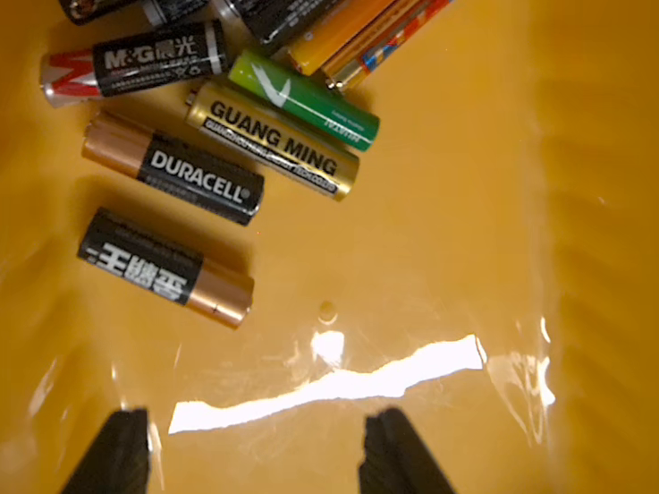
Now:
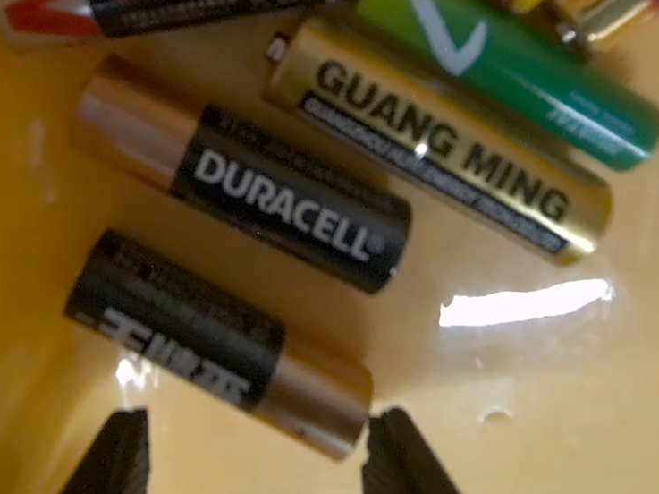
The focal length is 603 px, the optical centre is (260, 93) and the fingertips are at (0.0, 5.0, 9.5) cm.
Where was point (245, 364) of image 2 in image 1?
[183, 270]
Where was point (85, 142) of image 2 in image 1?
[90, 154]
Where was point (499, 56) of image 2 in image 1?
[298, 96]
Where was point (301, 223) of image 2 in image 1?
[207, 185]
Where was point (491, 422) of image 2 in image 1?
[312, 296]
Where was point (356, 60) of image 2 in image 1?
[229, 100]
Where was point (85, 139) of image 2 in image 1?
[90, 152]
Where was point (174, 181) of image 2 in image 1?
[140, 169]
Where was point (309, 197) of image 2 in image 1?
[210, 172]
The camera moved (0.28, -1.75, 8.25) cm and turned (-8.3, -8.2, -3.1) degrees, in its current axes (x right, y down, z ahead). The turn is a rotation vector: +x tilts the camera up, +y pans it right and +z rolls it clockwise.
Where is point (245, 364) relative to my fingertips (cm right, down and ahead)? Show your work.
Match in image 1: (183, 270)
Lens distortion: small
Without the rotation = (183, 270) rotated by (8.3, 8.2, 3.1) degrees = (264, 175)
Shift in y = 175 - 364 = -189 px
Pixels from centre = 175 - 93 = 82 px
Depth = (focal length * move down - pixels from centre * move ahead) / shift = (603 * (-1.75) - 82 * 8.25) / (-189) = (-1055.25 - 676.5) / (-189) = -1731.75 / (-189) = 9.2 cm
Right of the camera ≈ -0.2 cm
Down from the camera ≈ 3.9 cm
Offset = (right, down, depth) - fingertips = (-0.2, 3.9, 9.2) - (0.0, 5.0, 9.5) = (-0.2, -1.1, -0.3) cm
Would the fingertips close on that exact spot? maybe
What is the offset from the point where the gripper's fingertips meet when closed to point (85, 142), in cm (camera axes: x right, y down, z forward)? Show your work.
Match in image 1: (90, 154)
Lens distortion: small
Without the rotation = (90, 154) rotated by (8.3, 8.2, 3.1) degrees = (180, 59)
Shift in x = 180 - 85 = 95 px
Pixels from centre = 180 - 260 = -80 px
Depth = (focal length * move right - pixels from centre * move ahead) / shift = (603 * 0.28 - (-80) * 8.25) / 95 = (168.84 - (-660)) / 95 = 828.84 / 95 = 8.7 cm
Right of the camera = (x - centre x) * depth / focal length = (85 - 260) * 8.7 / 603 = -2.5 cm
Down from the camera = (y - centre y) * depth / focal length = (142 - 93) * 8.7 / 603 = 0.7 cm
Offset = (right, down, depth) - fingertips = (-2.5, 0.7, 8.7) - (0.0, 5.0, 9.5) = (-2.5, -4.3, -0.8) cm
Would the fingertips close on that exact spot? no
